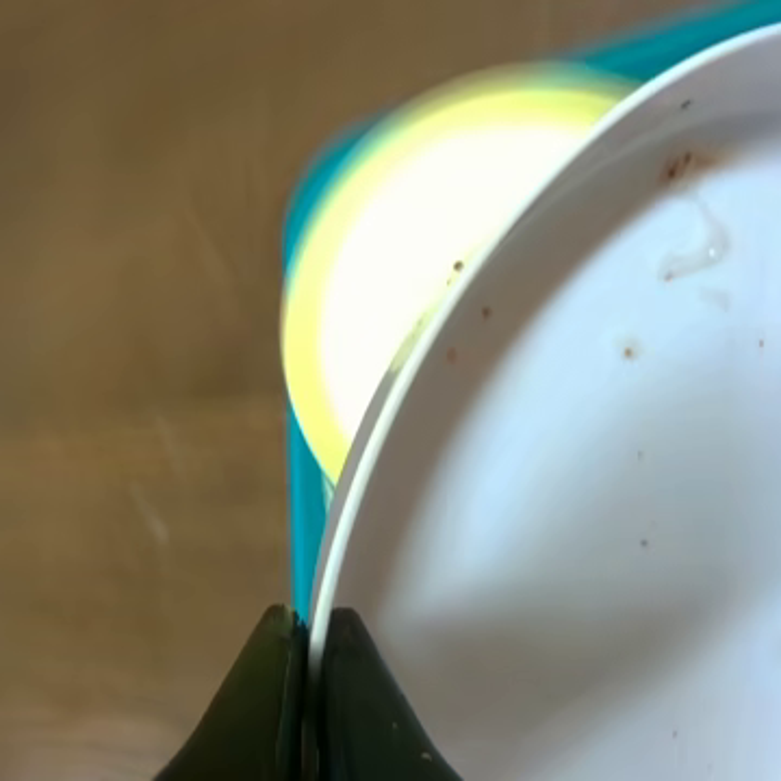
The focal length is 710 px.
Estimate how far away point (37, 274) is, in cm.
43.6
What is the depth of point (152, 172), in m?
0.394
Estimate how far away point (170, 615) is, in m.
0.355
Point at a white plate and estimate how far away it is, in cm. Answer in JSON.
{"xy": [667, 571], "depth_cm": 11.4}
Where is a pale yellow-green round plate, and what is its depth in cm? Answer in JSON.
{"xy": [450, 165], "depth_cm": 29.1}
